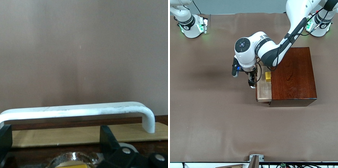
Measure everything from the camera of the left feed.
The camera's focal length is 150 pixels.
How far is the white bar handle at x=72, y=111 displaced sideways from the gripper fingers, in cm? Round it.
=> right: 2
